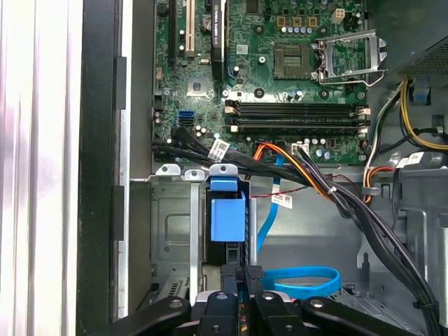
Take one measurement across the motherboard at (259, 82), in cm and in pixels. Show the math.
Real size ~ 23.3 cm
Edge pixels: (154, 82), (363, 82)
Size in pixels = 363 - 154 = 209 px
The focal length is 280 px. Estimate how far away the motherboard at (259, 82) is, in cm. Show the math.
Distance from the camera = focal length * real size / size in pixels = 280 * 23.3 / 209 = 31.2 cm
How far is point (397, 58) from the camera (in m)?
0.275
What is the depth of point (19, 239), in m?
0.326
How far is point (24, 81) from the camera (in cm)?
33.5
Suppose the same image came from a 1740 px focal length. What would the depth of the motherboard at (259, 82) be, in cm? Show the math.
Distance from the camera = focal length * real size / size in pixels = 1740 * 23.3 / 209 = 194.0 cm
